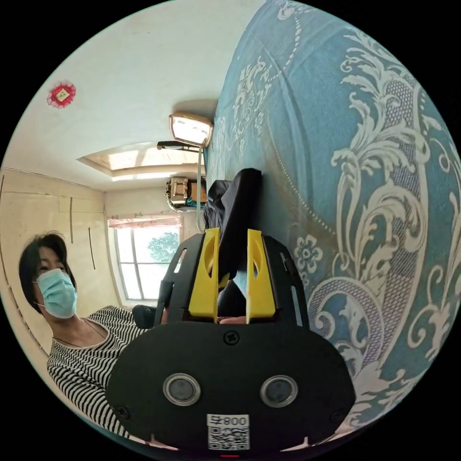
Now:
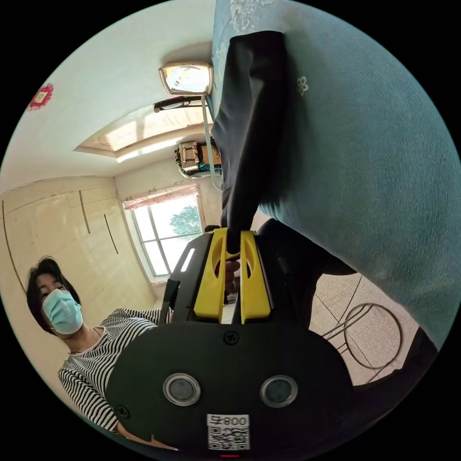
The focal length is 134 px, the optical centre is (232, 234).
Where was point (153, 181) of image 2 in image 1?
[141, 206]
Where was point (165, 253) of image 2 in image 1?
[141, 277]
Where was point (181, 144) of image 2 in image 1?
[174, 178]
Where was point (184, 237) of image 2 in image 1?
[160, 264]
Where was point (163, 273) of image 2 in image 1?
[136, 298]
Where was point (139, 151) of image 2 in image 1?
[134, 176]
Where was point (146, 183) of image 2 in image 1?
[134, 206]
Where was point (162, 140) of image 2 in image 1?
[157, 171]
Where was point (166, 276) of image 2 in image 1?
[138, 301]
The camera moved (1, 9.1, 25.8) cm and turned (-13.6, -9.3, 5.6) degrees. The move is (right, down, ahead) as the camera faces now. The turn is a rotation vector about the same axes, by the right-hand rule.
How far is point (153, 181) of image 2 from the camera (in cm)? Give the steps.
Match in image 1: (141, 206)
Lens distortion: too large to triangulate
Depth by eye: about 335.9 cm
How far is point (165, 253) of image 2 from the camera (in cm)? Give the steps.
Match in image 1: (141, 277)
Lens distortion: too large to triangulate
Depth by eye: about 462.2 cm
